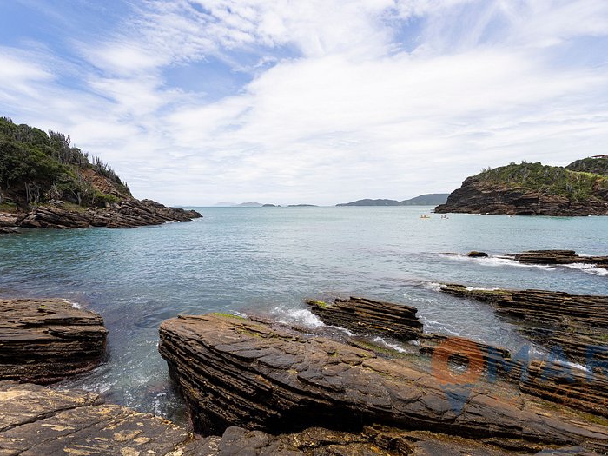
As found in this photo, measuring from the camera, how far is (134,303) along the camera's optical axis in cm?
2151

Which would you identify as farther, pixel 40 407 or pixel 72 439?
pixel 40 407

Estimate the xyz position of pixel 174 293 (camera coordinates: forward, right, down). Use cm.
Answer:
(2432, -1076, 545)

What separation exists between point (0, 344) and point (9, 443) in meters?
8.89

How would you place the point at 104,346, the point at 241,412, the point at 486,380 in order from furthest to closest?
the point at 104,346
the point at 486,380
the point at 241,412

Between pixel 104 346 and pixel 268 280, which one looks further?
pixel 268 280

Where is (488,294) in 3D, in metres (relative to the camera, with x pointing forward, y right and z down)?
(22.20, 14.29, 5.15)

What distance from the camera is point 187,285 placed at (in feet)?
88.1

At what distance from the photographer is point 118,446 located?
634 cm

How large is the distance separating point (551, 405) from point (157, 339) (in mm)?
17239

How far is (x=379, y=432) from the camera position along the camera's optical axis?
6.75 meters

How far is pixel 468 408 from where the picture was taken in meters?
6.93

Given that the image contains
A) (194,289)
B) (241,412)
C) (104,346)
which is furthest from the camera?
(194,289)

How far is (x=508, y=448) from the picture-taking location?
20.1ft

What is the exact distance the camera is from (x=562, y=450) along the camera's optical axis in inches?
235

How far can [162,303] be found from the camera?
21.7 m

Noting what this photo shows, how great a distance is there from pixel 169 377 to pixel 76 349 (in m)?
4.60

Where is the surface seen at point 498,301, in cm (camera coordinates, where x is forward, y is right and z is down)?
(2053, 1391, 532)

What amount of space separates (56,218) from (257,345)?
80958mm

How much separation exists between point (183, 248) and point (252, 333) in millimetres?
42591

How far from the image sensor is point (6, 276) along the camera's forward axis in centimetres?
2684

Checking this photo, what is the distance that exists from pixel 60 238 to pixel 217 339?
5893 centimetres

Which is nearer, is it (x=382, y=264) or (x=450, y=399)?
(x=450, y=399)
